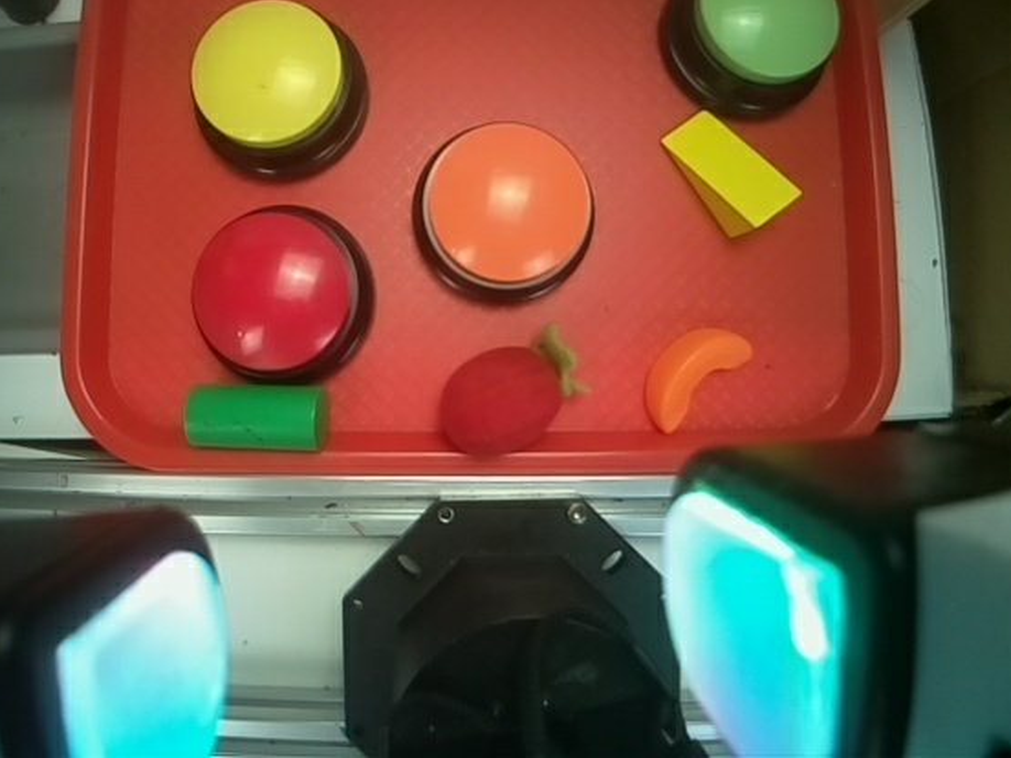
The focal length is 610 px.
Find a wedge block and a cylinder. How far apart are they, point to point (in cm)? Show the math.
Wedge block: pixel (729, 171), depth ≈ 28.4 cm
Cylinder: pixel (257, 416), depth ≈ 26.4 cm
Difference in the image plane ≈ 24.6 cm
Depth difference = 28.4 - 26.4 = 2.0 cm
Straight-line distance = √(difference in the image plane² + depth difference²) = √(24.6² + 2.0²) = 24.7 cm
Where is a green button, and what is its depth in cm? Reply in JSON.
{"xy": [768, 11], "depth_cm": 27.0}
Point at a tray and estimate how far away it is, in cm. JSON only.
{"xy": [99, 156], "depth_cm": 28.7}
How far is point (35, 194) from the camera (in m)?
0.295
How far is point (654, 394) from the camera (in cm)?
28.8
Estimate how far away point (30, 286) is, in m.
0.292
